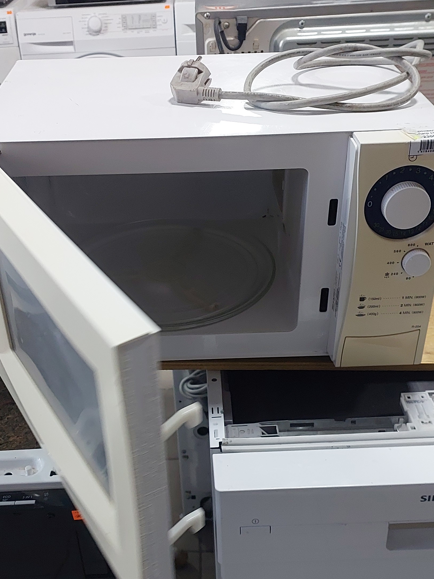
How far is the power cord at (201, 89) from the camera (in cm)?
76.4
